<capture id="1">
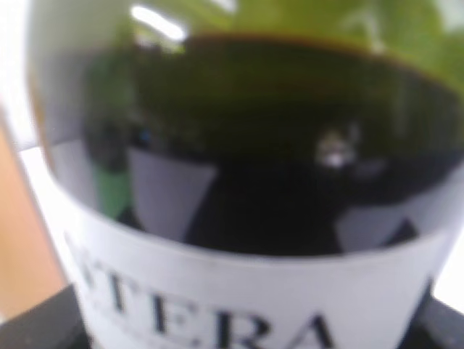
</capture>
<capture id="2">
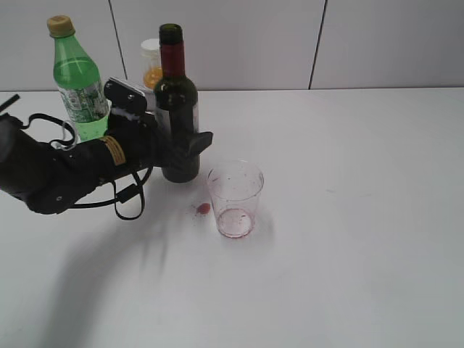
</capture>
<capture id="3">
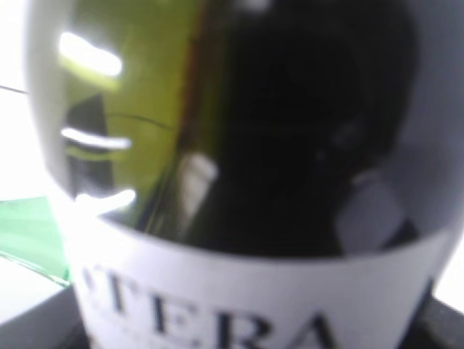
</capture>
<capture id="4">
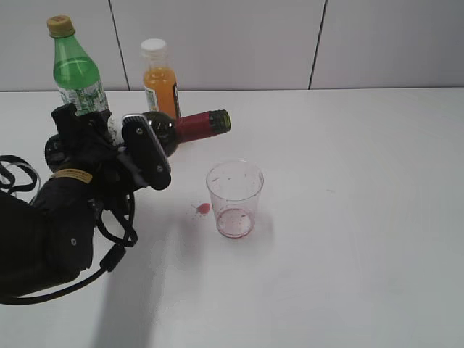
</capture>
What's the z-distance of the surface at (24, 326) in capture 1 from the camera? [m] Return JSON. {"answer_m": 0.07}
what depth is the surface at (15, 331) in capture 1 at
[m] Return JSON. {"answer_m": 0.06}
